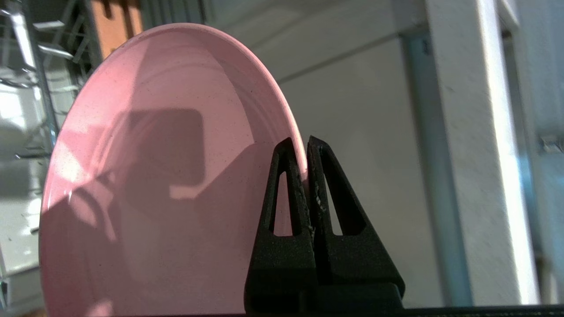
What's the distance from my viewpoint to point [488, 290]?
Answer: 10.6 inches
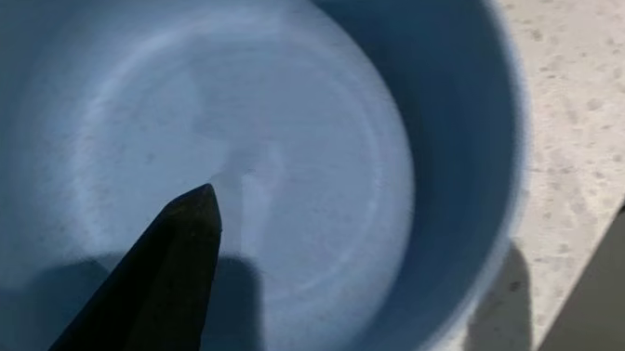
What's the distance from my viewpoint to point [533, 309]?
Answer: 6.5 inches
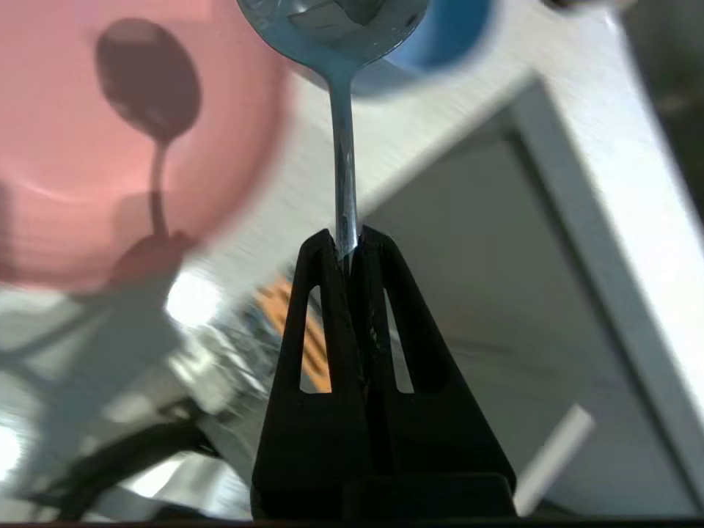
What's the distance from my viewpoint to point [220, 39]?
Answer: 9.3 inches
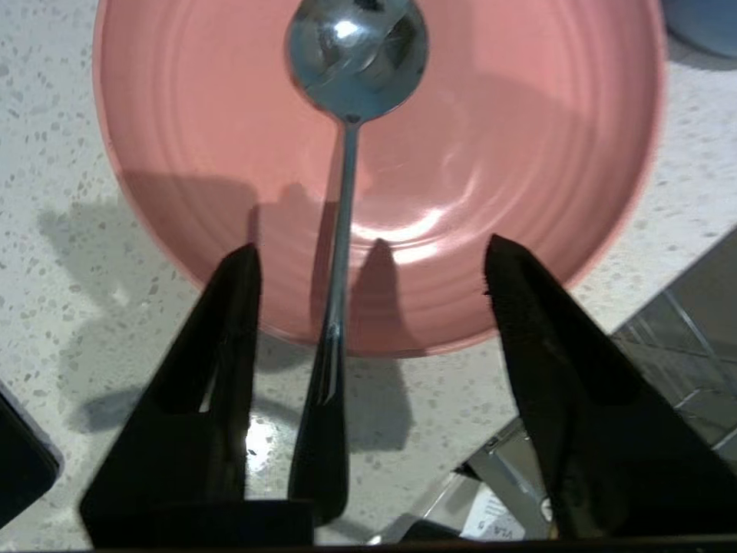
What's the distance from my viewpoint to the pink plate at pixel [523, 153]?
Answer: 7.7 inches
